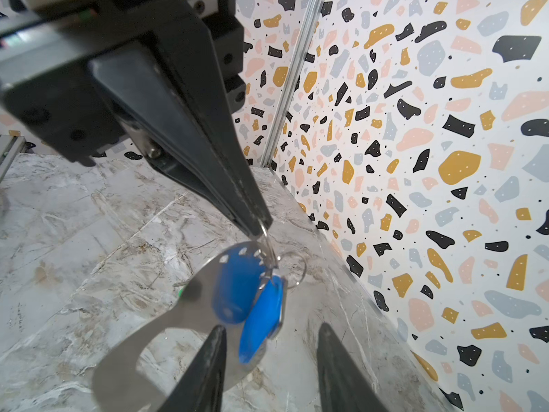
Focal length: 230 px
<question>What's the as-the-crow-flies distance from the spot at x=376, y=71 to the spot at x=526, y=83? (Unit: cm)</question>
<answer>I get 28.1 cm.</answer>
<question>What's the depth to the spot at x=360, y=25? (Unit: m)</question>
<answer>Depth: 0.601 m.</answer>
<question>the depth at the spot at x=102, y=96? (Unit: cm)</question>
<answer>Around 8.2 cm.</answer>
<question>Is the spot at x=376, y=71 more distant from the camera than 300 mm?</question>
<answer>Yes</answer>
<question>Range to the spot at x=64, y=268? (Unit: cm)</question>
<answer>Looks like 38.4 cm.</answer>
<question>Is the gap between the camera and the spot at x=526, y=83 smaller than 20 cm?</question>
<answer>No</answer>
